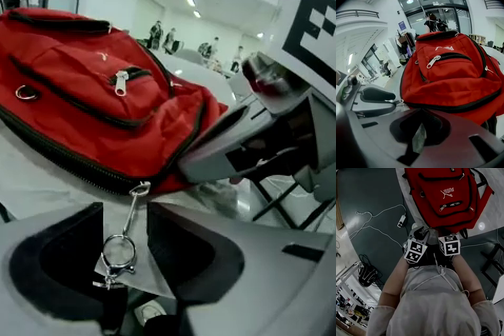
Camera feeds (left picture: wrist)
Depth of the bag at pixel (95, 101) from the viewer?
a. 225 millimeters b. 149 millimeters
b

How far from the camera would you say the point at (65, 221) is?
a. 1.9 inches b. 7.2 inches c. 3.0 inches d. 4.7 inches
c

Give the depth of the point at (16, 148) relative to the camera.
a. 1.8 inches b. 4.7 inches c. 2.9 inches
b

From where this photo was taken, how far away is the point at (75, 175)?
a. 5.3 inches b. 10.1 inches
a

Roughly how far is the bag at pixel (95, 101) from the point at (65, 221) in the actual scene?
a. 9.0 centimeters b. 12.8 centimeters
b

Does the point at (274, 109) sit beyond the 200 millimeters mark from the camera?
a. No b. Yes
a

